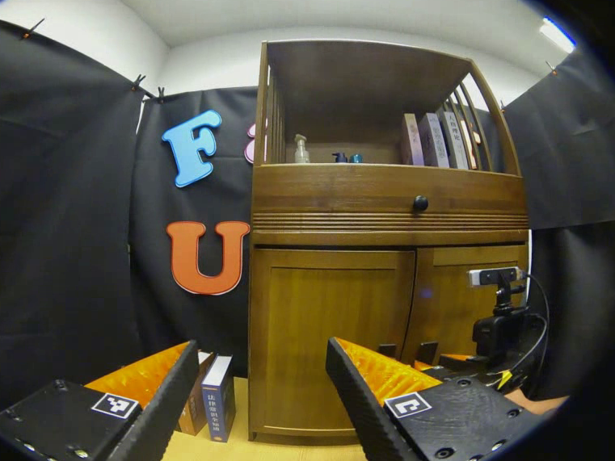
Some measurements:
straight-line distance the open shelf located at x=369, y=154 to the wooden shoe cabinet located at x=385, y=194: 462 millimetres
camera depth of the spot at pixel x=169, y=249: 797 millimetres
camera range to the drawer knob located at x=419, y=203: 388 millimetres
